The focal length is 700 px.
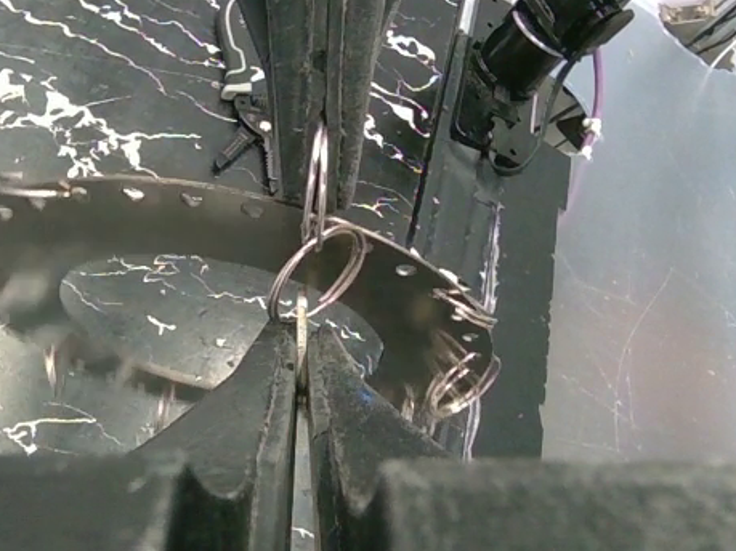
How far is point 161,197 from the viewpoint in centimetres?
12.0

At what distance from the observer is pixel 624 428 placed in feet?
1.659

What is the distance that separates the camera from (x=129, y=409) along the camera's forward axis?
0.347m

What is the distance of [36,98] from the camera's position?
39.6 cm

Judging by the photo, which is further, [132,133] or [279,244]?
[132,133]

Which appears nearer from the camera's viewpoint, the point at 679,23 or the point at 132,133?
the point at 132,133

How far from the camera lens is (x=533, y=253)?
1.770 feet

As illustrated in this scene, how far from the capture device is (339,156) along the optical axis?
118mm

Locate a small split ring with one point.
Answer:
(326, 263)

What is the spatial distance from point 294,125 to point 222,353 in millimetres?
288

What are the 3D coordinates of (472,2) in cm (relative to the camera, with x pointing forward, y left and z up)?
(65.2, -9.7, 25.7)

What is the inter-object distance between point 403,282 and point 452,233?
381 mm

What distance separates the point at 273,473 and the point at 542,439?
1.374 ft

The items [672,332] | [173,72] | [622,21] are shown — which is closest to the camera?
[173,72]

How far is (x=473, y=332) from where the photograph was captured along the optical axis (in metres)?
0.144

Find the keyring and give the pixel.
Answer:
(125, 207)

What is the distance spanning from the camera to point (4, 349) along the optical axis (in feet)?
1.080

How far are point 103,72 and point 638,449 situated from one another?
1.456 ft

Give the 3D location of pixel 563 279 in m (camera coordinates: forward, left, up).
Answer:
(0.543, -0.148, -0.003)
